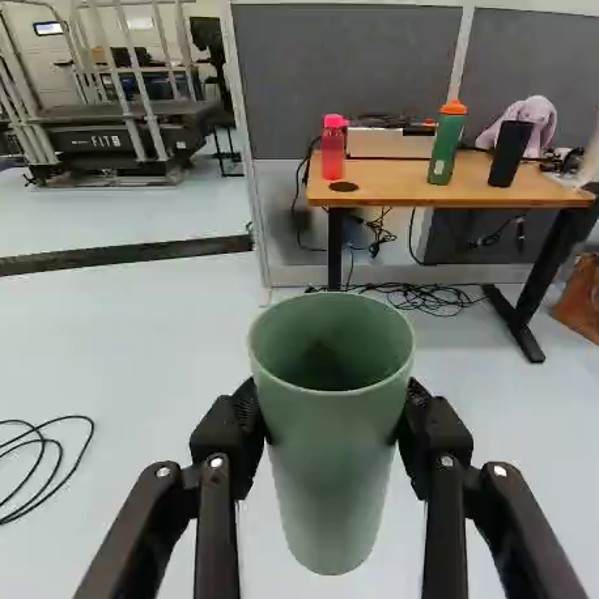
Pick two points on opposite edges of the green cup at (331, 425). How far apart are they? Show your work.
Real span ≈ 17.0 cm
Edges: (331, 293), (331, 574)
Apparent span = 574 - 293 = 281 px
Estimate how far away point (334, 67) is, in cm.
114.1
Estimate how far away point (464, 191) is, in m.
0.902
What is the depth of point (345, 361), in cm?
18.7
